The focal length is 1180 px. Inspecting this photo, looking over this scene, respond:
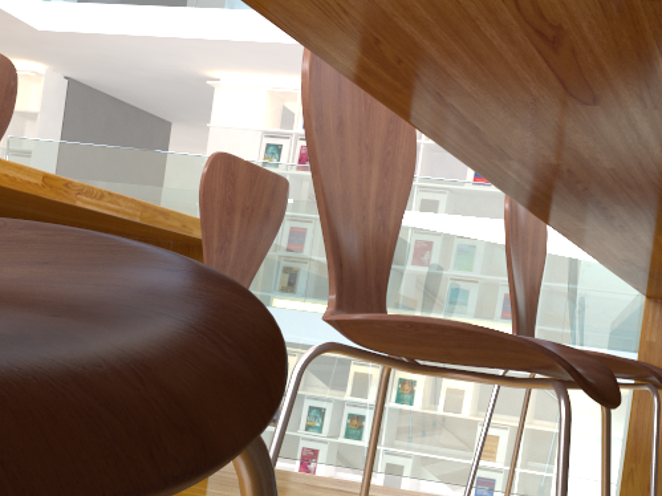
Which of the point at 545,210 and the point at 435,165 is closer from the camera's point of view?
the point at 545,210

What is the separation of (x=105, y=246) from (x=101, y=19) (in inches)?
347

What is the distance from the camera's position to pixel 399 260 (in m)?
3.02

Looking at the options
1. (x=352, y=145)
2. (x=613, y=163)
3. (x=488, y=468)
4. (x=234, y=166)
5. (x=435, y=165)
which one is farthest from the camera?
(x=435, y=165)

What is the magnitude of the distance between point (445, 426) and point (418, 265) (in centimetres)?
41

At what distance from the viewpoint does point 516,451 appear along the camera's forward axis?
2453 mm

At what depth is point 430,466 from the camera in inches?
116

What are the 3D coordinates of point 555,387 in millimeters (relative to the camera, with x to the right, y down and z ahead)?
(227, 142, 1176)

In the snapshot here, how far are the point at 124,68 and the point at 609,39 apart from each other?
383 inches

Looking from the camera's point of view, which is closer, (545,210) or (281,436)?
(281,436)

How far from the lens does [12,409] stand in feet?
0.75

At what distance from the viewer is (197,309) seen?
373 millimetres

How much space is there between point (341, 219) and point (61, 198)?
44.0 inches

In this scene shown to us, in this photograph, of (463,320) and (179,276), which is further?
(463,320)

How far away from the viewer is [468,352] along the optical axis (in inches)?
46.9

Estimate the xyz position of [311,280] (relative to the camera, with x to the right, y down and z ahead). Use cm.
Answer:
(-5, 9, 308)

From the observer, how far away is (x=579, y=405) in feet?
9.35

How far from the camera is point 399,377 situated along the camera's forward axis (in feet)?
9.79

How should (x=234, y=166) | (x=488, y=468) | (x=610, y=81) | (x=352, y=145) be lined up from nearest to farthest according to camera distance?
(x=610, y=81)
(x=352, y=145)
(x=234, y=166)
(x=488, y=468)

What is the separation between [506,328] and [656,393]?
875mm

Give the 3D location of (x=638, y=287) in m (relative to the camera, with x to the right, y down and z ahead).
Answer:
(0.66, 0.08, 2.48)

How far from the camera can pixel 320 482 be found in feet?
9.58

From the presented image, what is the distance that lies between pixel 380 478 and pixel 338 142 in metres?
7.90
